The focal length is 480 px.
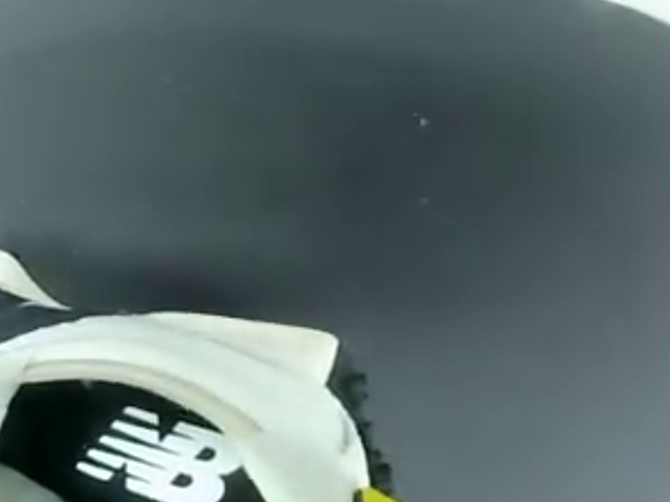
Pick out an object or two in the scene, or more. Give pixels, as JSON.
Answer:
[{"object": "shoe", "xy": [64, 437]}]

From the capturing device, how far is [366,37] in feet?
0.786

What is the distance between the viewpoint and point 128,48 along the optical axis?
245 mm

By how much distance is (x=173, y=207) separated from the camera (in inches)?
9.60

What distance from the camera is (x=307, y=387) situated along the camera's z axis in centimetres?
11.9

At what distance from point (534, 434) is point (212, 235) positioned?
8.11 inches

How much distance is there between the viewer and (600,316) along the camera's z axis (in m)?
0.234

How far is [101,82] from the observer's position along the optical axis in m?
0.246

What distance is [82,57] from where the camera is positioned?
24.7 centimetres

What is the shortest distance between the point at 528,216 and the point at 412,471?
150 millimetres

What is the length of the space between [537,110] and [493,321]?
0.116 m

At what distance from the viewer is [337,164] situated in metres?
0.240

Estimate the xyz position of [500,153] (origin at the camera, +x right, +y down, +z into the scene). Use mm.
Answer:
(86, -52, 237)

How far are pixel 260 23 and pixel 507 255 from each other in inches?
7.15

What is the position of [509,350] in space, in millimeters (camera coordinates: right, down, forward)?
(92, 51, 236)
